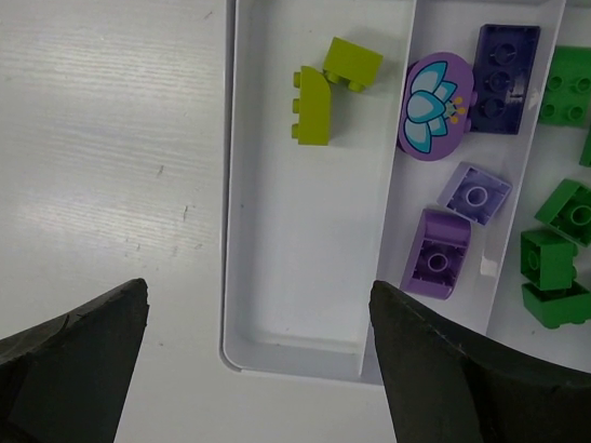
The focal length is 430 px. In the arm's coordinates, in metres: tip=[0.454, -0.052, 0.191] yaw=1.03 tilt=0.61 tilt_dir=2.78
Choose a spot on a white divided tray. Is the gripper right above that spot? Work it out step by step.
White divided tray: pixel (322, 217)
Going straight down, the gripper lands at: (296, 198)
Gap right in the picture ≈ 0.020 m
Gap up in the picture ≈ -0.014 m
Picture right, in the arm's axes = (cos(yaw), sin(yaw)) = (cos(1.03), sin(1.03)) = (0.515, 0.857)
Picture up, in the arm's axes = (-sin(yaw), cos(yaw)) = (-0.857, 0.515)
Move = gap right × picture right + gap up × picture up = 0.020 × (0.515, 0.857) + (-0.014) × (-0.857, 0.515) = (0.022, 0.010) m
Target = tip + move = (0.454, -0.052) + (0.022, 0.010) = (0.476, -0.042) m
Length of the move = √(0.022² + 0.010²) = 0.024 m
Lined up (within 0.02 m)? 0.024 ≥ 0.02, so no
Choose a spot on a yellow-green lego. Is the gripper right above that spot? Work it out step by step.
Yellow-green lego: pixel (312, 106)
Going straight down, the gripper lands at: (296, 198)
Gap right in the picture ≈ 0.012 m
Gap up in the picture ≈ 0.065 m
Picture right, in the arm's axes = (cos(yaw), sin(yaw)) = (cos(1.03), sin(1.03)) = (0.515, 0.857)
Picture up, in the arm's axes = (-sin(yaw), cos(yaw)) = (-0.857, 0.515)
Move = gap right × picture right + gap up × picture up = 0.012 × (0.515, 0.857) + 0.065 × (-0.857, 0.515) = (-0.050, 0.044) m
Target = tip + move = (0.454, -0.052) + (-0.050, 0.044) = (0.404, -0.008) m
Length of the move = √((-0.050)² + 0.044²) = 0.067 m
Lined up (within 0.02 m)? 0.067 ≥ 0.02, so no
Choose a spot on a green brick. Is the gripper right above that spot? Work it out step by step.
Green brick: pixel (577, 212)
Going straight down, the gripper lands at: (296, 198)
Gap right in the picture ≈ 0.188 m
Gap up in the picture ≈ -0.002 m
Picture right, in the arm's axes = (cos(yaw), sin(yaw)) = (cos(1.03), sin(1.03)) = (0.515, 0.857)
Picture up, in the arm's axes = (-sin(yaw), cos(yaw)) = (-0.857, 0.515)
Move = gap right × picture right + gap up × picture up = 0.188 × (0.515, 0.857) + (-0.002) × (-0.857, 0.515) = (0.099, 0.160) m
Target = tip + move = (0.454, -0.052) + (0.099, 0.160) = (0.553, 0.108) m
Length of the move = √(0.099² + 0.160²) = 0.188 m
Lined up (within 0.02 m)? 0.188 ≥ 0.02, so no
